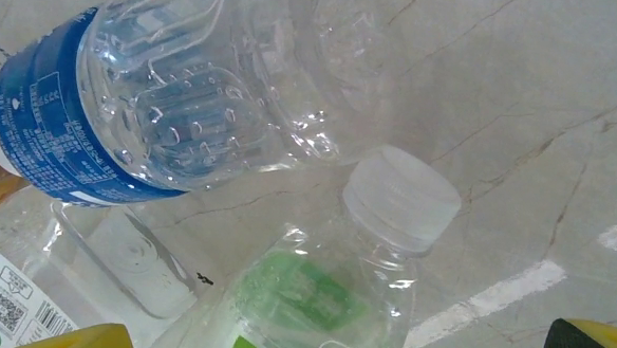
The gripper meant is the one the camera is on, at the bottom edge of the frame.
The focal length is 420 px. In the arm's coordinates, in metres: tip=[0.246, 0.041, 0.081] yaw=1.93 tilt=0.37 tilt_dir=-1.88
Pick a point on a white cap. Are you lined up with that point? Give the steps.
White cap: at (396, 196)
Where the gripper would land: (393, 235)
Gap right in the picture ≈ 0.007 m
Gap up in the picture ≈ 0.026 m
Picture right, in the arm's axes = (cos(yaw), sin(yaw)) = (cos(1.93), sin(1.93)) = (-0.352, 0.936)
Picture up, in the arm's axes = (-sin(yaw), cos(yaw)) = (-0.936, -0.352)
Move = gap right × picture right + gap up × picture up = 0.007 × (-0.352, 0.936) + 0.026 × (-0.936, -0.352) = (-0.027, -0.003) m
Target = tip + move = (0.246, 0.041) + (-0.027, -0.003) = (0.219, 0.038) m
Distance to move = √((-0.027)² + (-0.003)²) = 0.027 m
Lined up (within 0.02 m)? 0.027 ≥ 0.02, so no
